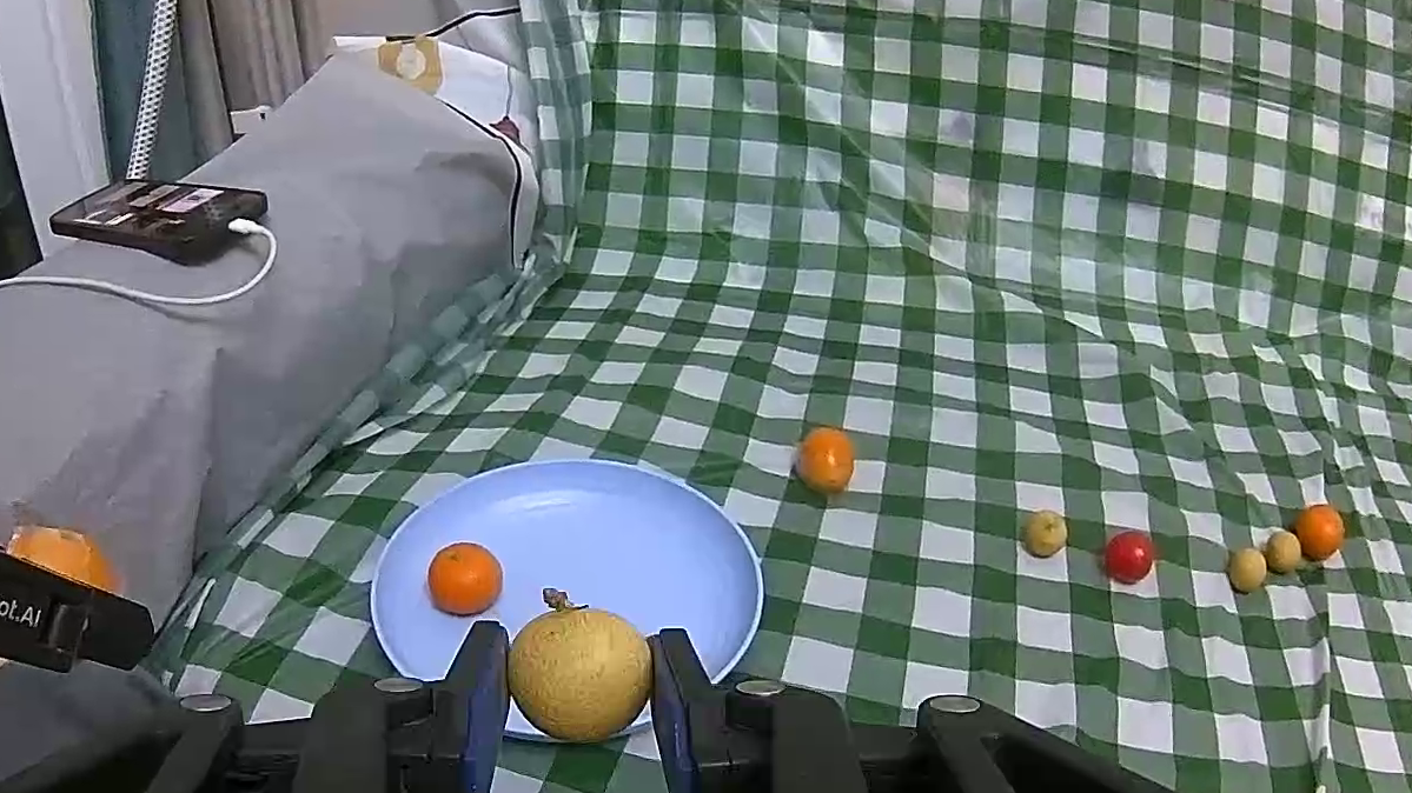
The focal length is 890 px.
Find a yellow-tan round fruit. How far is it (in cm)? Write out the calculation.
Location: (579, 672)
Endpoints: (551, 738), (606, 610)
Apparent size = sqrt((606 - 551)^2 + (738 - 610)^2) = 139 px
Real size ≈ 2.2 cm
Distance = focal length * real size / apparent size = 890 * 2.2 / 139 = 14.1 cm
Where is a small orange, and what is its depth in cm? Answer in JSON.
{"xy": [1319, 531], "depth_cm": 43.1}
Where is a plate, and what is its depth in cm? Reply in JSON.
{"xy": [589, 513], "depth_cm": 51.2}
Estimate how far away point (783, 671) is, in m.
0.42
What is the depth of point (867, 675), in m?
0.41
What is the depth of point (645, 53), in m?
0.76
